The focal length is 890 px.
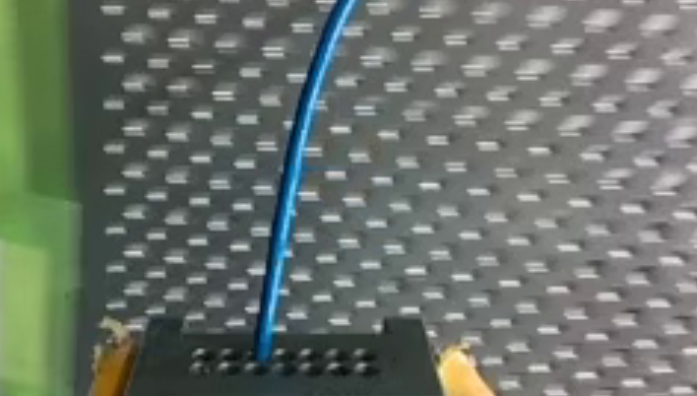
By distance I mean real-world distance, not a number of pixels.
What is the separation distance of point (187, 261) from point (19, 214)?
83 millimetres

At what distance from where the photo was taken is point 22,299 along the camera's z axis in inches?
16.77

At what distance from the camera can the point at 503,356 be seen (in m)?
0.404

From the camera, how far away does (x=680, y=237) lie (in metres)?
0.372

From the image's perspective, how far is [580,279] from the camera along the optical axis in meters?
0.384

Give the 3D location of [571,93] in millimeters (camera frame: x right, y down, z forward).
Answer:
(85, -40, 355)

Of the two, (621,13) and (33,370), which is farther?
(33,370)

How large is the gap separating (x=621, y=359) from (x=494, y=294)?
0.063 metres

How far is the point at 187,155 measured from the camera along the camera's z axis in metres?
0.385

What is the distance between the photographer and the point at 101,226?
0.405 meters

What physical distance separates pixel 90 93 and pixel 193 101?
0.152 ft

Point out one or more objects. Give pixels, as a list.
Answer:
- dark grey connector [285, 373]
- blue cable [299, 149]

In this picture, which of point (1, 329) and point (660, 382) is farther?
point (1, 329)

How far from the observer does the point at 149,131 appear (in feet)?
1.262

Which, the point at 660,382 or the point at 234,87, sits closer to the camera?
the point at 234,87

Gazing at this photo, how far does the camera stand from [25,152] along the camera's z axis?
1.297 feet

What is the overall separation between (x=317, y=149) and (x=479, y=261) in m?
0.085

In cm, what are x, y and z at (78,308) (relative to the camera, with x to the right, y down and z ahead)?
(-13.2, 5.4, 42.4)
